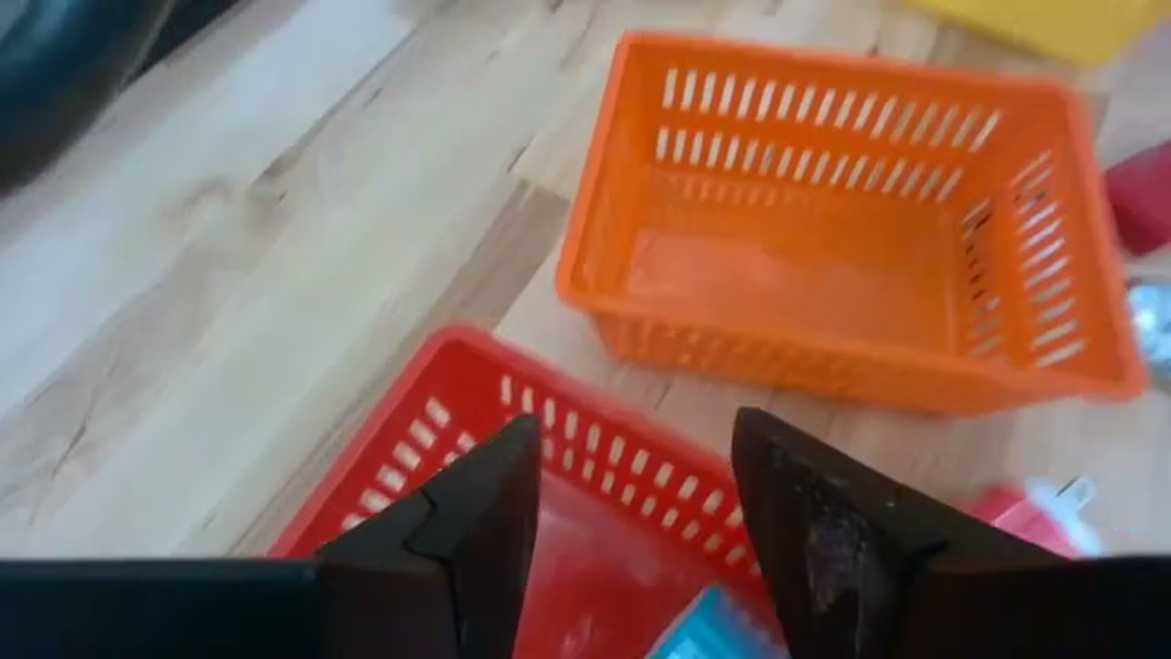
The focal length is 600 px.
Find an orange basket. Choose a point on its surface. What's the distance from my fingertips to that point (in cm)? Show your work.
Where the fingertips would meet: pixel (644, 439), depth ≈ 11.0 cm
Orange basket: pixel (838, 240), depth ≈ 23.6 cm
Forward = object depth - fingertip depth = 23.6 - 11.0 = 12.6 cm
Right of the fingertips ≈ 8.9 cm
Down from the fingertips ≈ -5.7 cm
Straight-line distance = √(forward² + right² + down²) = √(12.6² + 8.9² + (-5.7)²) = 16.4 cm
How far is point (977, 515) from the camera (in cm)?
16.7
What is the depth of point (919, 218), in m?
0.236
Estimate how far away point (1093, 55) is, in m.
0.281
